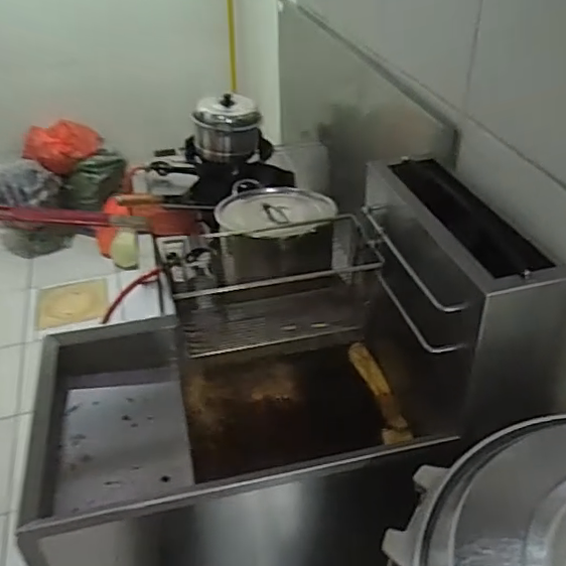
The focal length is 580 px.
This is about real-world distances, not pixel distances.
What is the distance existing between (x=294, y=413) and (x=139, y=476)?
0.32 metres

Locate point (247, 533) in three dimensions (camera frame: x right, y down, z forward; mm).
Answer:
(-70, 487, 1136)

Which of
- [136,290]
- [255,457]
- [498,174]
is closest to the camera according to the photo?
[498,174]

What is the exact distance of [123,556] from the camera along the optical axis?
125.2 centimetres

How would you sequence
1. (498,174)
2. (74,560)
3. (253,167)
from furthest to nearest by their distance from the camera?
1. (253,167)
2. (74,560)
3. (498,174)

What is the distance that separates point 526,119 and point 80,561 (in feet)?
4.03

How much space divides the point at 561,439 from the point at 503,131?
1.879 ft

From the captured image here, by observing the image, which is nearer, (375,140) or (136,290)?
(136,290)

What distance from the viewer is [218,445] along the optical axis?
1.04 metres

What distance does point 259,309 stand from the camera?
1.01 m

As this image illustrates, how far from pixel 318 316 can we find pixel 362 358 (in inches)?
7.37

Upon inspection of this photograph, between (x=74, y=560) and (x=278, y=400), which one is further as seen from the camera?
(x=74, y=560)

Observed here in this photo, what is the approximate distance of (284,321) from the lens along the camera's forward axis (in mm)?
1037

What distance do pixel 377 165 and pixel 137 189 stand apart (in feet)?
4.64

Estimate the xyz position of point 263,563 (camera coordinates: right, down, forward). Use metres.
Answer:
(-0.037, 0.533, 1.109)

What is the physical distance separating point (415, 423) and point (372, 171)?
0.45 m

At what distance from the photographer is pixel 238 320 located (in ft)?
3.29

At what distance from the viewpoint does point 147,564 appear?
1.27m

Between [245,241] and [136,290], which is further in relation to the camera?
[136,290]

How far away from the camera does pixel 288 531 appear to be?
1093mm

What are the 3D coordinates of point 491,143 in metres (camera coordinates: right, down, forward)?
(0.338, -0.225, 0.943)

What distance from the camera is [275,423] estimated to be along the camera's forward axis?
1077 millimetres

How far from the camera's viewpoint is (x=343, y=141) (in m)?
2.11
